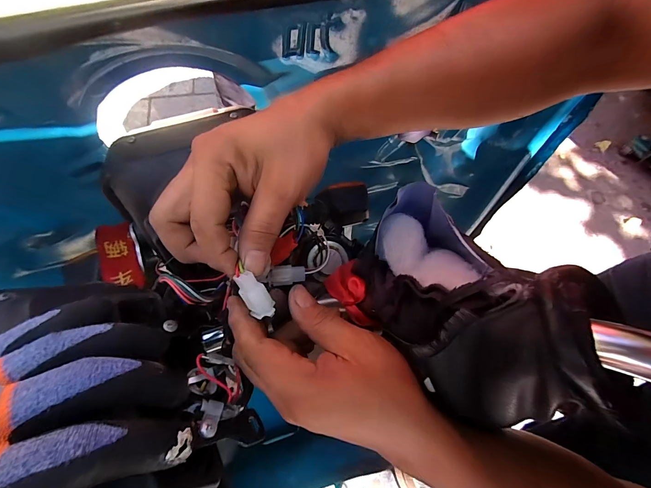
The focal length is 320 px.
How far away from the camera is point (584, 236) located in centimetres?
132.9

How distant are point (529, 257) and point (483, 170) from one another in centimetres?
102.2

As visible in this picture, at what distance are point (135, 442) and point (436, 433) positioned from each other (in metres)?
0.170

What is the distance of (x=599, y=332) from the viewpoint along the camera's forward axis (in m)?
0.159

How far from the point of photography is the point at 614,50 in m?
0.226

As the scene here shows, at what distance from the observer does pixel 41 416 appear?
13.7cm

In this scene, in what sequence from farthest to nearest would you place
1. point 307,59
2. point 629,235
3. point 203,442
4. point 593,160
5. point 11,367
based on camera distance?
1. point 593,160
2. point 629,235
3. point 307,59
4. point 203,442
5. point 11,367

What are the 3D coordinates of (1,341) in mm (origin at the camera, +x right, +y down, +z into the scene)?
(-167, 50, 166)

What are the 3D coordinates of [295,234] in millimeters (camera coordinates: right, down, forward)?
(-25, -8, 261)

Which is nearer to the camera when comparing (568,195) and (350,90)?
(350,90)

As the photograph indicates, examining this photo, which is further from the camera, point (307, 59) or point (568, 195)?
point (568, 195)

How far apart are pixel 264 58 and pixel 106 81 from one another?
0.161 meters

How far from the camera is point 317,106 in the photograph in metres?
0.216

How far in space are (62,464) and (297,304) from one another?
0.452 ft

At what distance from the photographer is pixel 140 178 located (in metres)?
0.315

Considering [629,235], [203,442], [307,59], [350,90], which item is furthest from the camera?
[629,235]

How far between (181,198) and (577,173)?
1.781 m

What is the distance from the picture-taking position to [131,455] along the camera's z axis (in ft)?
0.464

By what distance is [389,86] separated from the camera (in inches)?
8.82

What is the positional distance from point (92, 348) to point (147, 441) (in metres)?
0.056

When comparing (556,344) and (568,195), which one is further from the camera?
(568,195)

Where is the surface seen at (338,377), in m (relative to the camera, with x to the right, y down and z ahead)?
(0.008, 0.080, 0.195)

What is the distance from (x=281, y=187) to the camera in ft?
0.658
